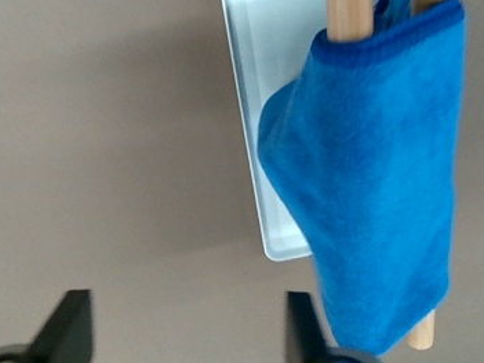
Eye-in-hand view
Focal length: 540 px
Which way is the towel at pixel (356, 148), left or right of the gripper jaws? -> To line up with the towel at pixel (356, 148), the gripper must shift right.
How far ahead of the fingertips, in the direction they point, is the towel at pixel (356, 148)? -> Projected onto the approach axis, the distance from the fingertips to the towel at pixel (356, 148) comes to 0.036 m.
